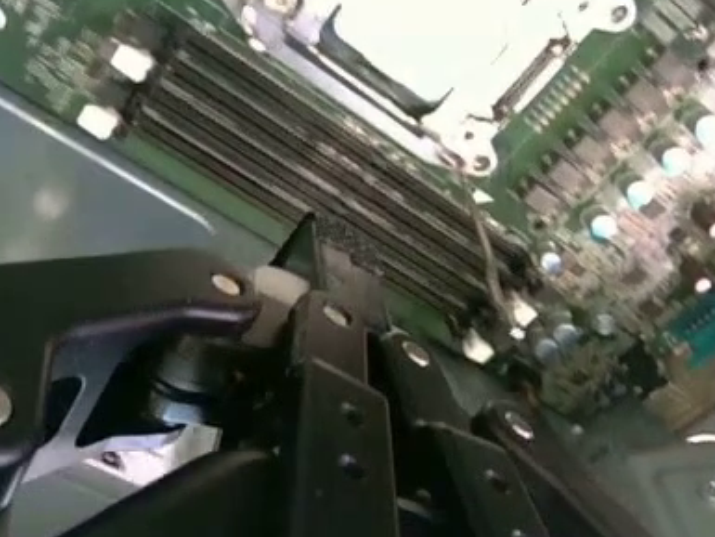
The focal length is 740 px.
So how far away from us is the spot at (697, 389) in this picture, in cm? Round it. approx. 28 cm
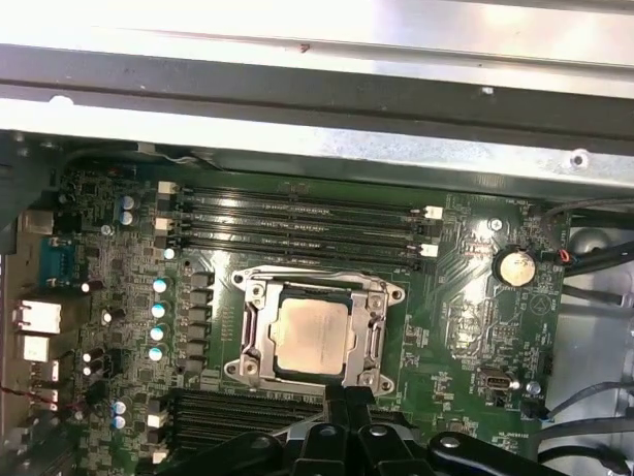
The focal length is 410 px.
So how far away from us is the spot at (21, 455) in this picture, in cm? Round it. approx. 23 cm
